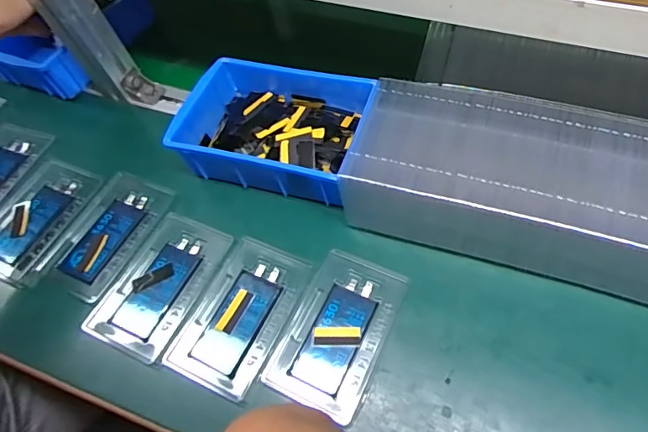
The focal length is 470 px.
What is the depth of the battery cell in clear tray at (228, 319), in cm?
42.7
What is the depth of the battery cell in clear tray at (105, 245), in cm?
48.3
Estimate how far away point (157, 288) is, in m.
0.44
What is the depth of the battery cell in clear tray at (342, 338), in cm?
41.2
